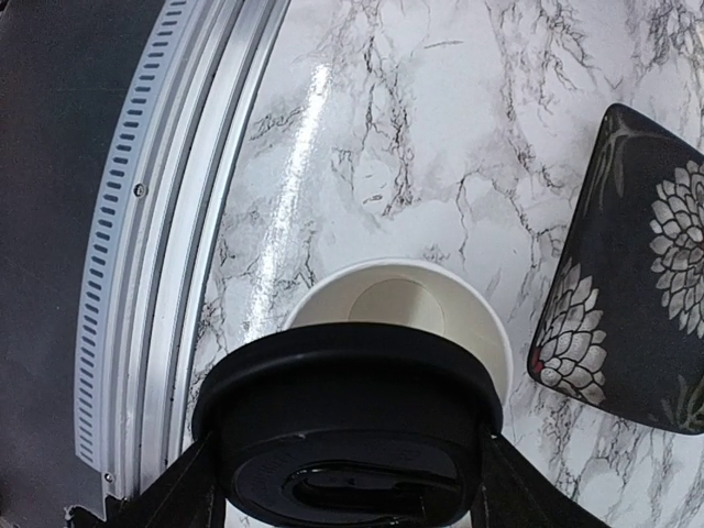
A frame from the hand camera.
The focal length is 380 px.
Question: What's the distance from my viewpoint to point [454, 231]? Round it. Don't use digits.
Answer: twenty-three centimetres

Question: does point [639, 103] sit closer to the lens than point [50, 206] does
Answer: yes

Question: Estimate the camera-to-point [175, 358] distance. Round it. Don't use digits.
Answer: twenty-seven centimetres

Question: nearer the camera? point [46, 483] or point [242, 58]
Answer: point [242, 58]

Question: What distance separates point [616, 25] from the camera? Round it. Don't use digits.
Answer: twenty-one centimetres

